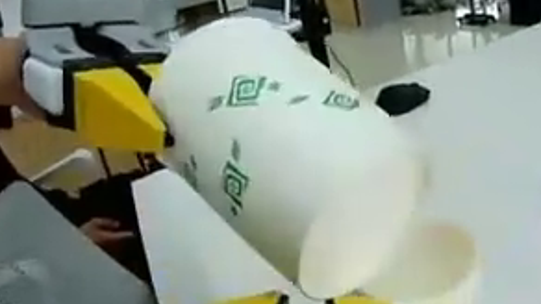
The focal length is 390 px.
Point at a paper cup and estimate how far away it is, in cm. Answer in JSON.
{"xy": [297, 162], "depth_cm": 9.4}
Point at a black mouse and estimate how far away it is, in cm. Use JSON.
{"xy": [397, 101], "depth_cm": 61.8}
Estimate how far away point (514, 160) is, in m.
0.42
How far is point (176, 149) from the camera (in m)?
0.12
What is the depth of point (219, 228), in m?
0.42
